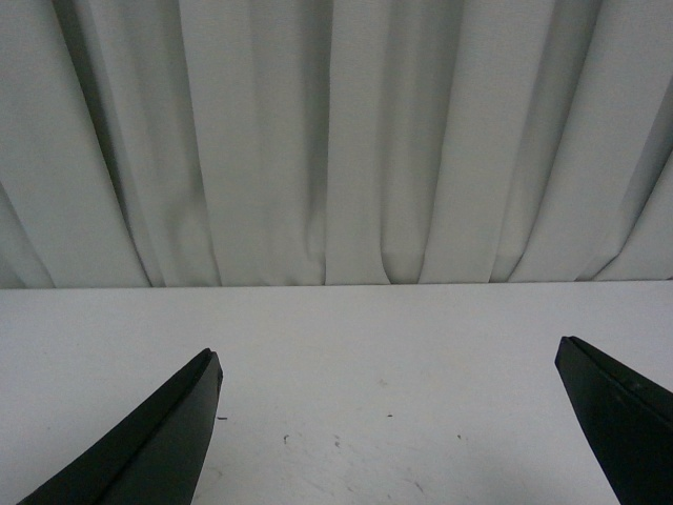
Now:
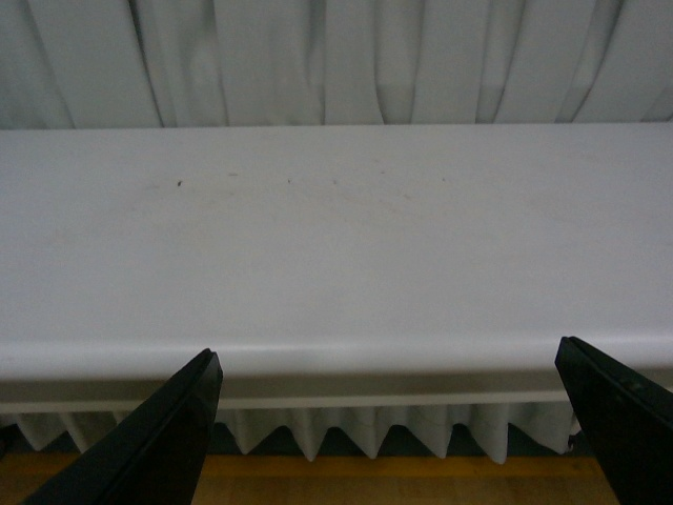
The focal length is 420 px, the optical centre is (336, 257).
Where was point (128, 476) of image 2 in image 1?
on the gripper
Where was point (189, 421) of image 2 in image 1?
on the gripper
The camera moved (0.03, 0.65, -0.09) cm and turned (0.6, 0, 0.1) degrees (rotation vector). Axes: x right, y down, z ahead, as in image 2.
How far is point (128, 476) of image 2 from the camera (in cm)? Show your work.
Same point in image 1: it moves with the camera, so can't triangulate
Depth by eye: about 6.4 cm
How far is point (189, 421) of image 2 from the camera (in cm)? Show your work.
Same point in image 1: it moves with the camera, so can't triangulate
Depth by eye: about 7.6 cm
